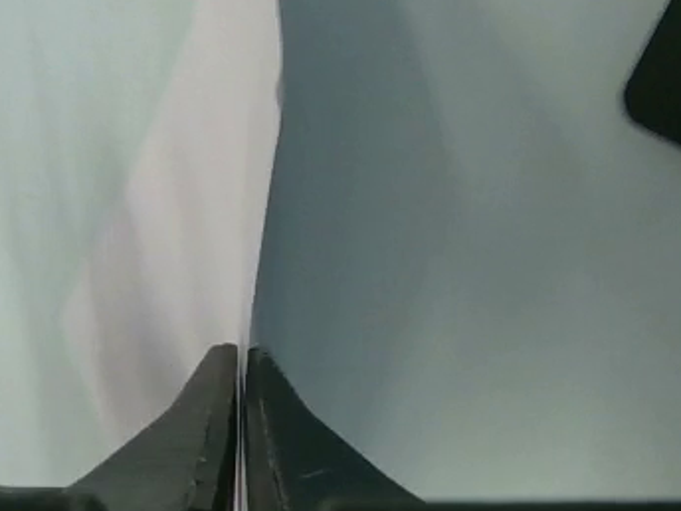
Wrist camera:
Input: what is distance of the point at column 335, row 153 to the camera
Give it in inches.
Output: 8.9 in
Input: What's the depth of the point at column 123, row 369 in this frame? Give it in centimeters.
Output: 36.0 cm
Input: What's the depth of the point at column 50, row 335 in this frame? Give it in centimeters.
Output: 43.0 cm
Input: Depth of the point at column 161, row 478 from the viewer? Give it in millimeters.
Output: 83 mm
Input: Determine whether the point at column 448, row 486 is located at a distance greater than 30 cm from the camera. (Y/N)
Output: N
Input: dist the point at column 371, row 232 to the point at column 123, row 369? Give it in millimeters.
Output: 189 mm
